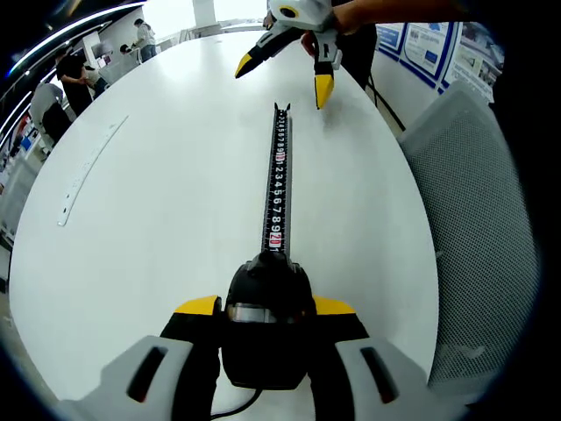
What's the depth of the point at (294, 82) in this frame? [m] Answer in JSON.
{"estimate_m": 0.331}
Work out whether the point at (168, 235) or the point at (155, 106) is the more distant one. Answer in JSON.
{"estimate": "point at (155, 106)"}
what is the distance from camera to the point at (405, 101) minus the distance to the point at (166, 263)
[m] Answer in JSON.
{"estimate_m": 1.265}
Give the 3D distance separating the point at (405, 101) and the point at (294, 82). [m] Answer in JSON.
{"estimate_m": 2.103}
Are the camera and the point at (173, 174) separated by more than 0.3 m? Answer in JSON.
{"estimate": false}
